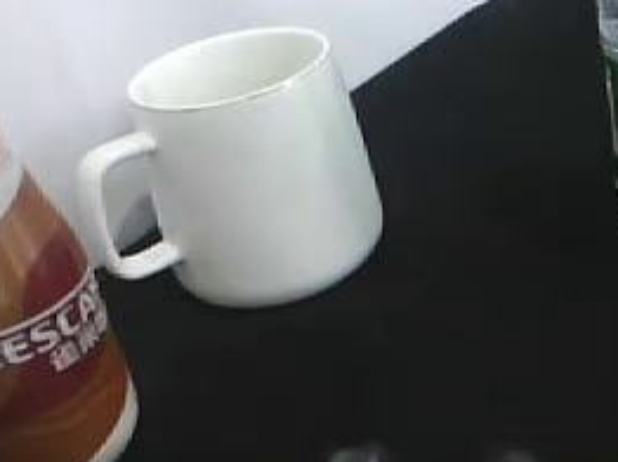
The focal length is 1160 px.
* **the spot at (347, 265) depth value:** 0.461 meters
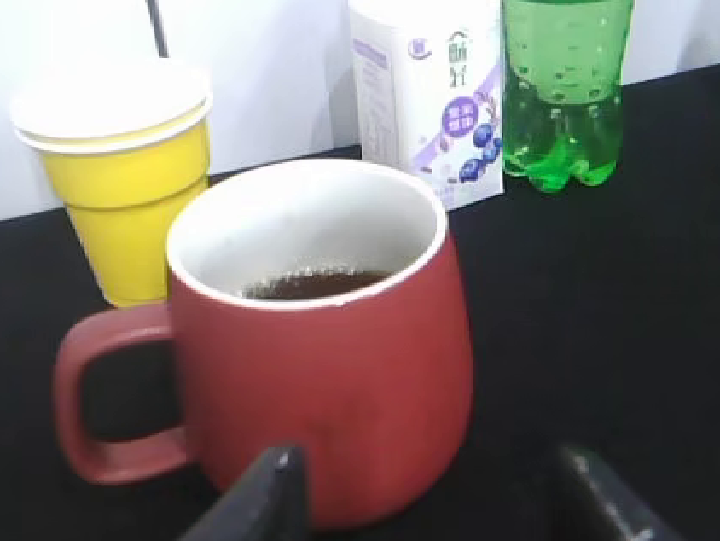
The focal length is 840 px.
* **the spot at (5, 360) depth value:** 0.324 meters
